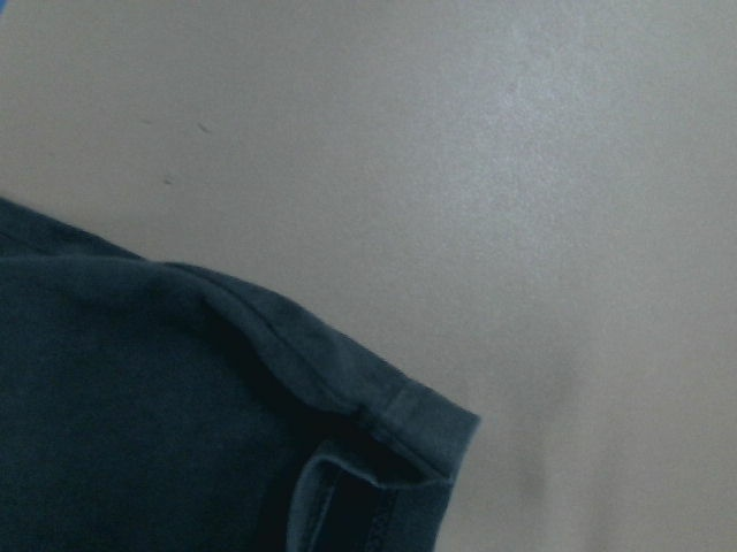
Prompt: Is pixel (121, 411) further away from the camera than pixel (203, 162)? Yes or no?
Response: No.

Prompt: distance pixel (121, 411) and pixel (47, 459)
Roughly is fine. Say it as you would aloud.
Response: Two centimetres.

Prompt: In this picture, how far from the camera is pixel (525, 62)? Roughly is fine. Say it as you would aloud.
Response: Nineteen centimetres.

